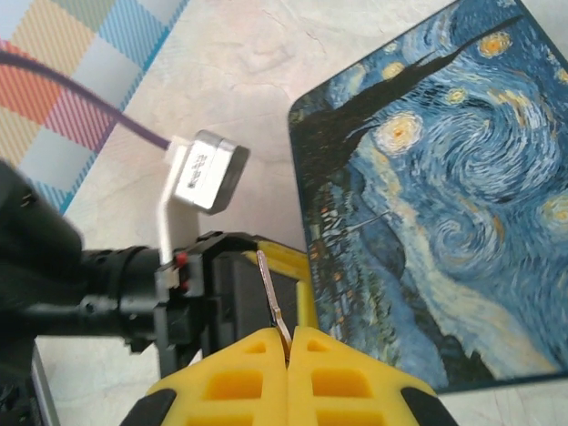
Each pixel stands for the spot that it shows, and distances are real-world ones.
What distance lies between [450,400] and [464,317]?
8.6cm

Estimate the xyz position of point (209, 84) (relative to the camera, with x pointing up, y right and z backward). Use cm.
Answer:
(16.1, -9.3, -44.5)

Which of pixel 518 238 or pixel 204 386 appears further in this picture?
pixel 518 238

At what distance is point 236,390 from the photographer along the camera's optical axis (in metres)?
0.073

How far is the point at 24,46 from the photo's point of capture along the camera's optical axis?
0.522 metres

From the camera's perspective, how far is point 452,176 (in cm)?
14.9

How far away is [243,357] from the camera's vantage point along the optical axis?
7.6cm

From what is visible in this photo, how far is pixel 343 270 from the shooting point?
164mm

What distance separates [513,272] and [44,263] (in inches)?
8.16

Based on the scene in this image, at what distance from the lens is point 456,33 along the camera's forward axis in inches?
6.77

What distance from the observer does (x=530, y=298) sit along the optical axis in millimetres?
119

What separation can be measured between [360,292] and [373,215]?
3.6 cm

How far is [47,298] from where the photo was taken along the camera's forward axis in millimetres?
187

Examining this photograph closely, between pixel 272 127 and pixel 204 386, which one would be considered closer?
pixel 204 386

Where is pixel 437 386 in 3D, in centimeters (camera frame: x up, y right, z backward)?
(-6.2, 5.5, -12.6)

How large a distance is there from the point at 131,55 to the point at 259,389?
0.687 meters

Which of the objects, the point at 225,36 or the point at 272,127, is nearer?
the point at 272,127
